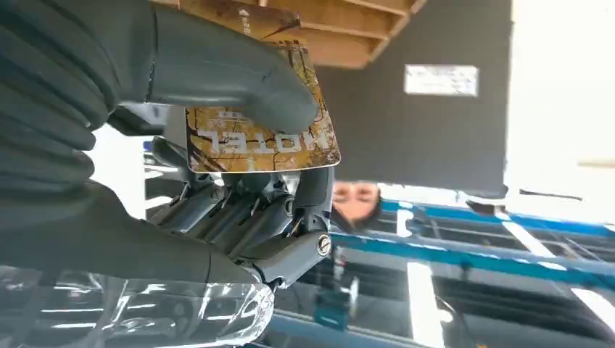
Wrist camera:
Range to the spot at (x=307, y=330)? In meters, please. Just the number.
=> 1.92
